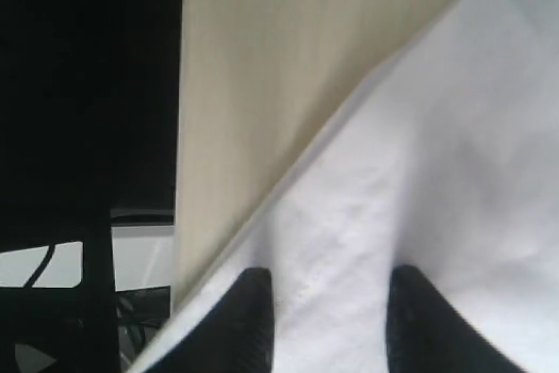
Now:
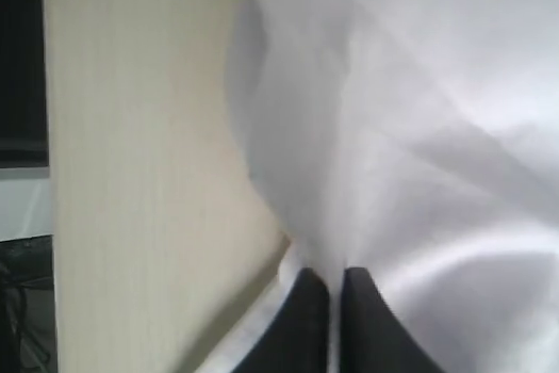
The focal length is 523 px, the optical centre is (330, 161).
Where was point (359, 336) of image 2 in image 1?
on the gripper
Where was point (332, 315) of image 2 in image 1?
on the gripper
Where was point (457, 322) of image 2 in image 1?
out of view
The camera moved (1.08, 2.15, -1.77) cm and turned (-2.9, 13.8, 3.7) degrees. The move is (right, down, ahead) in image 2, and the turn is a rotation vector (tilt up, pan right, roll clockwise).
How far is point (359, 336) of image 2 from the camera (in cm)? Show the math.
In image 1: it moves with the camera, so can't triangulate
Depth ~ 8.7 cm
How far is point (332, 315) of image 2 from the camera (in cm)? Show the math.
In image 1: it moves with the camera, so can't triangulate
Depth ~ 10.1 cm
